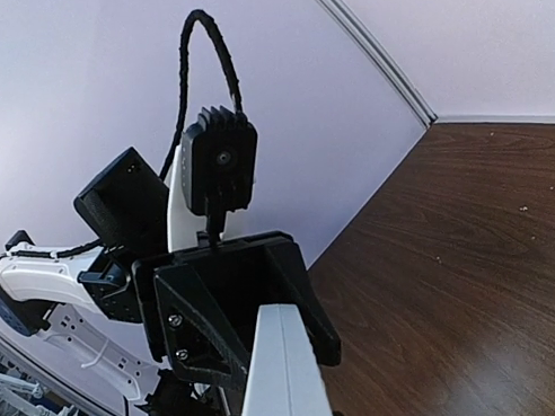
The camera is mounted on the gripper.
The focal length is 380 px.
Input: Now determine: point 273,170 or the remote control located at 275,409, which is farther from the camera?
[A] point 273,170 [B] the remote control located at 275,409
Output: A
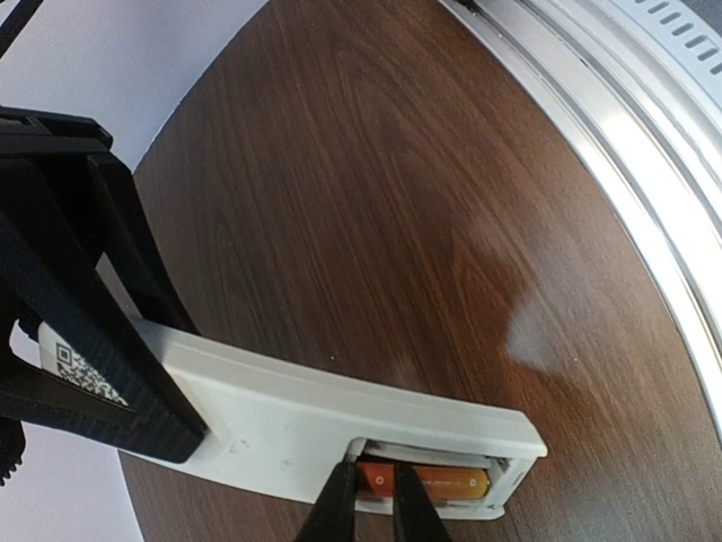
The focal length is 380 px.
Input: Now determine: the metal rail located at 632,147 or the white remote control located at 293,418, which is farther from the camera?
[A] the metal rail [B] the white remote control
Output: A
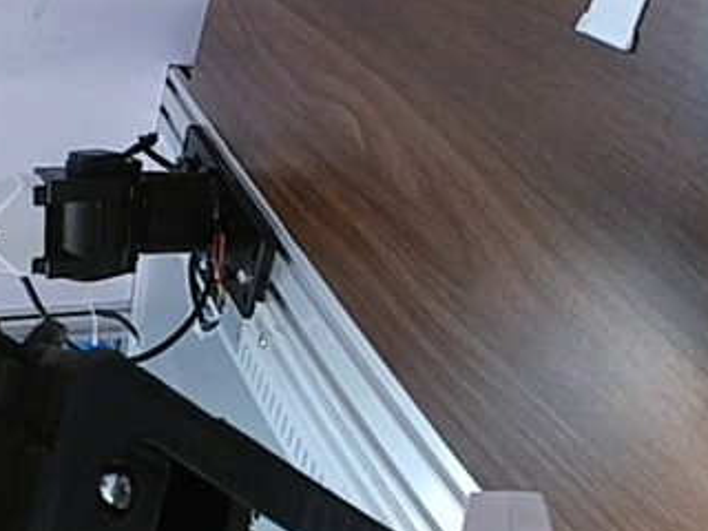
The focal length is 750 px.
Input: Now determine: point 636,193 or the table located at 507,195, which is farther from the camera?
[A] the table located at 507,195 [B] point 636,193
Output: A
